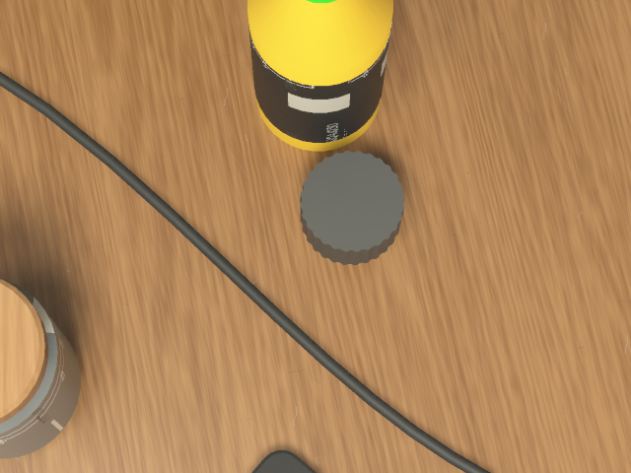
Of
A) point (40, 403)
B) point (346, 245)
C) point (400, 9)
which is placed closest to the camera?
point (40, 403)

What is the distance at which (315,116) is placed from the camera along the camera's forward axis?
2.636ft

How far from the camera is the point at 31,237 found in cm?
84.9

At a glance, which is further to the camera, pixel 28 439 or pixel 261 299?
pixel 261 299

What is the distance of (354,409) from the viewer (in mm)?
830

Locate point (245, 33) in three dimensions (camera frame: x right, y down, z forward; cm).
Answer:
(-3.5, -10.2, 87.4)

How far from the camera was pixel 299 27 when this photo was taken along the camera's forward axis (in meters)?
0.726

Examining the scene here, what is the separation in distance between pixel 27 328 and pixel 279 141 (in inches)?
7.34

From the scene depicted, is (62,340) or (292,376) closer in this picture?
(62,340)

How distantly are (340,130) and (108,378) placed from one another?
0.163 m

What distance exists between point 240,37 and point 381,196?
11.7cm

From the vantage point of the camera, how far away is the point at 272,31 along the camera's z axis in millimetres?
736

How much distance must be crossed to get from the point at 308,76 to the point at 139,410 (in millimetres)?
191

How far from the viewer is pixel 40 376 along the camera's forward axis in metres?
0.734

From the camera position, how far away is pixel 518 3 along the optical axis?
87.8cm

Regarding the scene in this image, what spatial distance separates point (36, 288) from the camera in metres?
0.843

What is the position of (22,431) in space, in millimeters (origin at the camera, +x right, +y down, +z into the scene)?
(-128, 85, 759)
